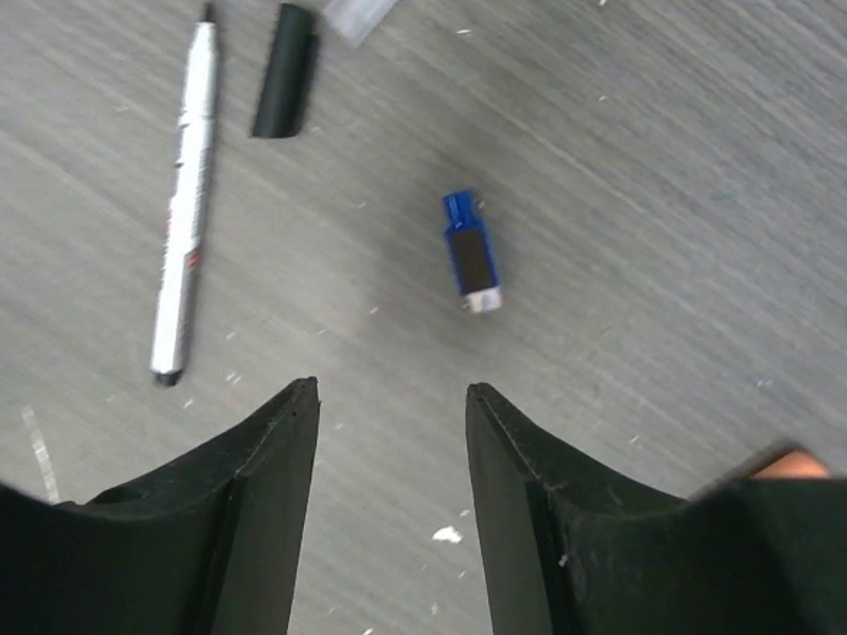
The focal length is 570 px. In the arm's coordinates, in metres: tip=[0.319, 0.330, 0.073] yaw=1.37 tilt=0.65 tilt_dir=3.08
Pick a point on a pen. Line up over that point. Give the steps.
Pen: at (196, 121)
Spot straight below the gripper: (409, 335)
Gap right in the image ≈ -0.070 m
Gap up in the image ≈ 0.074 m
Image right, in the arm's axes = (cos(yaw), sin(yaw)) = (cos(1.37), sin(1.37)) = (0.199, 0.980)
Image up, in the arm's axes = (-sin(yaw), cos(yaw)) = (-0.980, 0.199)
Move = gap right × image right + gap up × image up = -0.070 × (0.199, 0.980) + 0.074 × (-0.980, 0.199) = (-0.086, -0.054) m
Goal = tip + move = (0.319, 0.330) + (-0.086, -0.054) = (0.233, 0.276) m
Length of the move = √((-0.086)² + (-0.054)²) = 0.102 m
Already lined up (within 0.02 m)? 0.102 ≥ 0.02, so no
